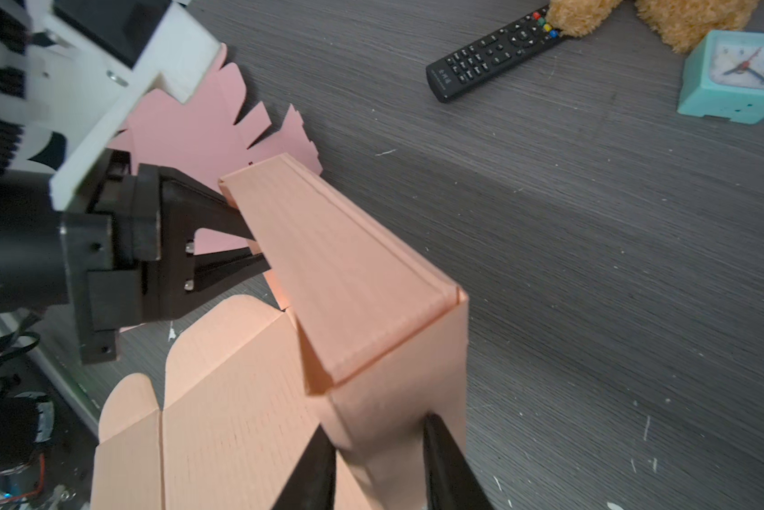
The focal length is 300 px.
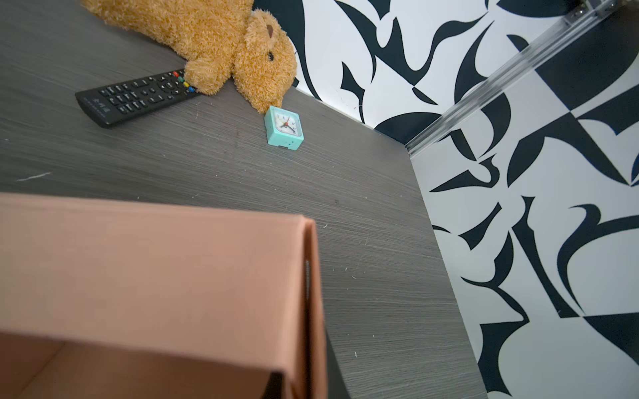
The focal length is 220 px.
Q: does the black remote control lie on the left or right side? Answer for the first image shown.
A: right
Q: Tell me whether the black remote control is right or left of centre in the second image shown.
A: left
